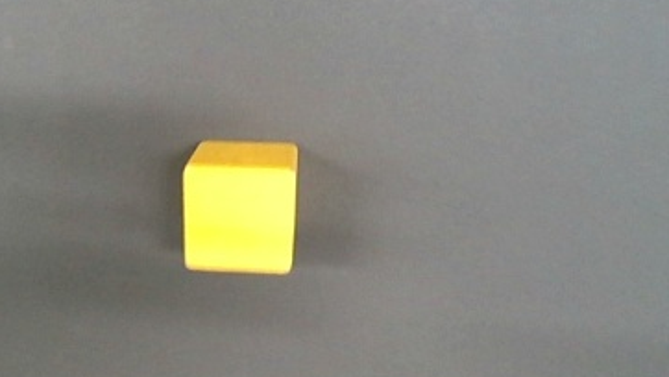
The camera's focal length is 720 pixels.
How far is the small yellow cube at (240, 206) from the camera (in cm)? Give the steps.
True span ~ 4.8 cm
Endpoints: (184, 205), (295, 208)
Span in pixels = sqrt((295 - 184)**2 + (208 - 205)**2) = 111 px
Distance = focal length * true span / span in pixels = 720 * 4.8 / 111 = 31.1 cm
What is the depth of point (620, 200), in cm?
35.1
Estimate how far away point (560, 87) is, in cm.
33.6
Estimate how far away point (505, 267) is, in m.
0.368
